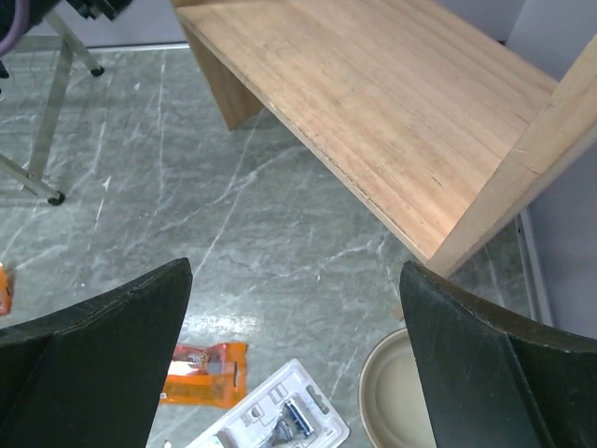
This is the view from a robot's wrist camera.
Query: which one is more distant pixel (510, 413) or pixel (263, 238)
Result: Looks like pixel (263, 238).
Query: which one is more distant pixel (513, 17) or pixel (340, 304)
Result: Looks like pixel (513, 17).
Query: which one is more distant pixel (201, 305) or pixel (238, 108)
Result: Looks like pixel (238, 108).
